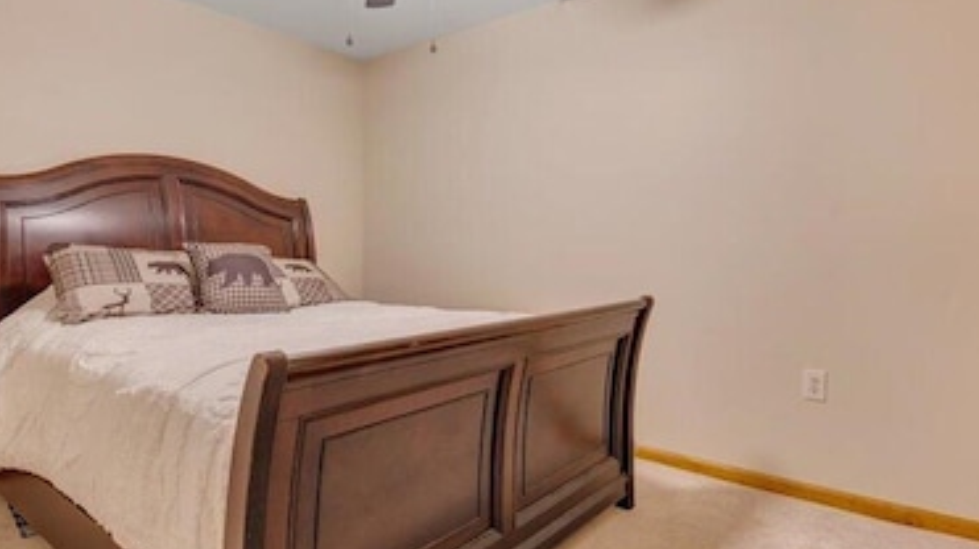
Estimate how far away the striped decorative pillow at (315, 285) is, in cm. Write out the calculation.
Edge pixels: (274, 259), (348, 299)
Actual span ~ 42.8 cm
Apparent span = sqrt((348 - 274)**2 + (299 - 259)**2) = 84 px
Focal length ~ 630 px
Depth = focal length * actual span / apparent span = 630 * 42.8 / 84 = 321.0 cm
